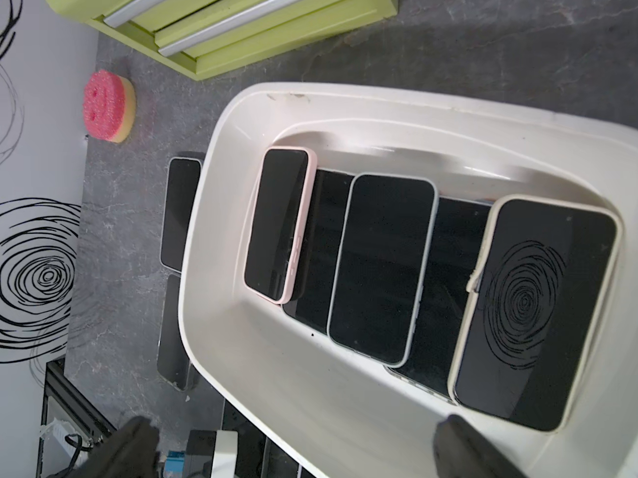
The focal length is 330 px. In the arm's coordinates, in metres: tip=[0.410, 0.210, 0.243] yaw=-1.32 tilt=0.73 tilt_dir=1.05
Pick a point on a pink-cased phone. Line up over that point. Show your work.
Pink-cased phone: pixel (311, 154)
Spot straight below the gripper: (436, 316)
Error right in the picture: about -0.111 m
Error up in the picture: about 0.138 m
Picture right, in the arm's axes = (cos(yaw), sin(yaw)) = (cos(-1.32), sin(-1.32)) = (0.248, -0.969)
Picture up, in the arm's axes = (-sin(yaw), cos(yaw)) = (0.969, 0.248)
Move = error right * picture right + error up * picture up = -0.111 * (0.248, -0.969) + 0.138 * (0.969, 0.248) = (0.106, 0.142) m
Target = tip + move = (0.410, 0.210) + (0.106, 0.142) = (0.516, 0.352) m
Distance to move = sqrt(0.106^2 + 0.142^2) = 0.177 m
Lined up already (within 0.02 m)? 0.177 >= 0.02, so no
